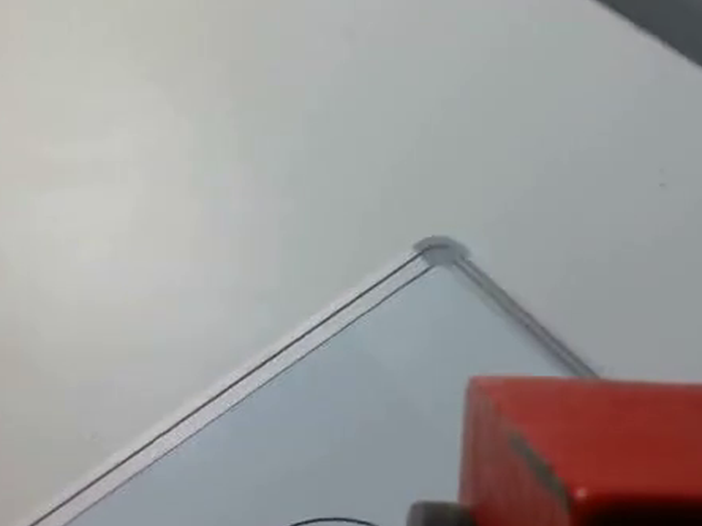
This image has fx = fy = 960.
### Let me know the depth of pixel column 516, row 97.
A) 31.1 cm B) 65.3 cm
B

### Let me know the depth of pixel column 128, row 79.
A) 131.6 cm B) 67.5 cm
B

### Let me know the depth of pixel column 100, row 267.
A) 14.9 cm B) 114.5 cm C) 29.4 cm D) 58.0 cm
D

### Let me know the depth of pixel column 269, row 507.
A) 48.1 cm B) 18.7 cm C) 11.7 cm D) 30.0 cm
A

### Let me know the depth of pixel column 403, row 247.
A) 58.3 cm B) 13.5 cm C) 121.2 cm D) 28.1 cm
A

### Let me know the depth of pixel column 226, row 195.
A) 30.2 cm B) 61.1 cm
B

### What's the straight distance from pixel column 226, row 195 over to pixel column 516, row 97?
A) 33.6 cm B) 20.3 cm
B

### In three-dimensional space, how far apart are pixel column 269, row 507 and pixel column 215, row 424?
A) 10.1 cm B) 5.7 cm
B

